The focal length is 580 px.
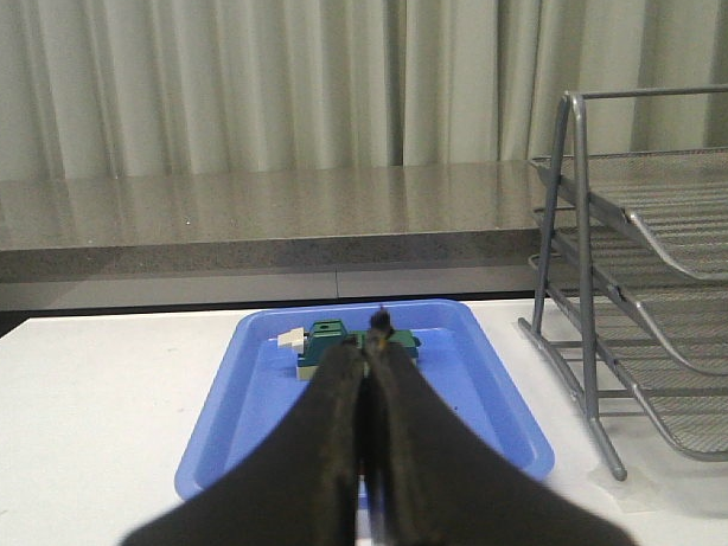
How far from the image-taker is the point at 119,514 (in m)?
0.420

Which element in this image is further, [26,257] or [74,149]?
[74,149]

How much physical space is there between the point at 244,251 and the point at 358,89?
677 millimetres

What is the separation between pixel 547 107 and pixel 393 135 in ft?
1.119

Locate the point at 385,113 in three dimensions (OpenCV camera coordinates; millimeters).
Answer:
(49, -354, 1272)

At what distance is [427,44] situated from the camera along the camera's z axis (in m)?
1.245

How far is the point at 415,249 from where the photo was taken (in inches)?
29.33

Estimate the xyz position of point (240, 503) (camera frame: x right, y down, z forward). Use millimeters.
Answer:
(-14, 26, 68)

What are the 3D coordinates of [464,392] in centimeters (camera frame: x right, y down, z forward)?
(9.2, 11.0, 54.4)

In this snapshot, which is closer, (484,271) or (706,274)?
(706,274)

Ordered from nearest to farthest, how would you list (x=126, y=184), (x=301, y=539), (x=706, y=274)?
(x=301, y=539) < (x=706, y=274) < (x=126, y=184)

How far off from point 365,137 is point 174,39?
18.46 inches

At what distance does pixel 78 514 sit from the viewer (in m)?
0.422

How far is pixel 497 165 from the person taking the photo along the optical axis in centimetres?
123.6

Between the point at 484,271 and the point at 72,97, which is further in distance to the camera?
the point at 72,97

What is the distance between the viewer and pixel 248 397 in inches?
21.81

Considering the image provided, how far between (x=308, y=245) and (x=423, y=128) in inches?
26.16

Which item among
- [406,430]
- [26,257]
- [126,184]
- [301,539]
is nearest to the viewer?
[301,539]

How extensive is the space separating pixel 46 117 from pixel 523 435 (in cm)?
130.3

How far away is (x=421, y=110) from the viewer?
128.8cm

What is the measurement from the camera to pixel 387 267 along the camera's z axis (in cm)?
75.7

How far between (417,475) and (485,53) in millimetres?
1272

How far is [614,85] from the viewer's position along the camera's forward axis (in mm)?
1257
